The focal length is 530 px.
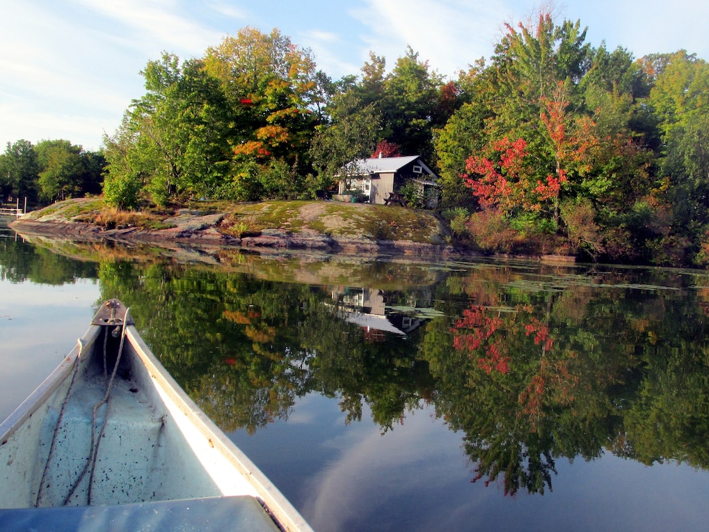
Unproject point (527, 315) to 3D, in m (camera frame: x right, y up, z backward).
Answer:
(3.34, -0.95, -10.48)

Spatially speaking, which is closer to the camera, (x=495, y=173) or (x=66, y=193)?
(x=495, y=173)

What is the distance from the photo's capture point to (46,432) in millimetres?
3159

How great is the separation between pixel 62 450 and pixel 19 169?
7175 centimetres

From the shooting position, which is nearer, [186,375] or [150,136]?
[186,375]

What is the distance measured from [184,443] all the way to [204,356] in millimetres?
3167

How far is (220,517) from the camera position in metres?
2.15

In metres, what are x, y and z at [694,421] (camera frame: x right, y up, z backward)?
(3.36, -1.54, -5.41)

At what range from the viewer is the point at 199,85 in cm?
3337

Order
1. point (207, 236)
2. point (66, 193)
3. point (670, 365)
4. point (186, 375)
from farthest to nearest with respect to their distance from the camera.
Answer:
point (66, 193) > point (207, 236) > point (670, 365) > point (186, 375)

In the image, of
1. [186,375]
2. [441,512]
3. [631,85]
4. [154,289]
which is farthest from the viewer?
[631,85]

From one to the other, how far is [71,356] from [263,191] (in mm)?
30215

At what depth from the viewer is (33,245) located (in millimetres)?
19209

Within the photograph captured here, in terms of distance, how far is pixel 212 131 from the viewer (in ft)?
111

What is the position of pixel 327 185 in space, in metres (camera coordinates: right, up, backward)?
(-1.74, 5.10, -33.74)

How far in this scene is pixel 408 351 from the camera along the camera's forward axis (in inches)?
280

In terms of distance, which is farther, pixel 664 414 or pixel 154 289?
pixel 154 289

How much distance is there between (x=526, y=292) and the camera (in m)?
14.0

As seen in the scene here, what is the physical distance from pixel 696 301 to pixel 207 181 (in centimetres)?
2672

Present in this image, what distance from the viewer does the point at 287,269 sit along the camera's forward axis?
1593 cm

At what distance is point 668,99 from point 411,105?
18.7 m

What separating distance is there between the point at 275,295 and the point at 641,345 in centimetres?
649

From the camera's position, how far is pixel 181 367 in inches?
222
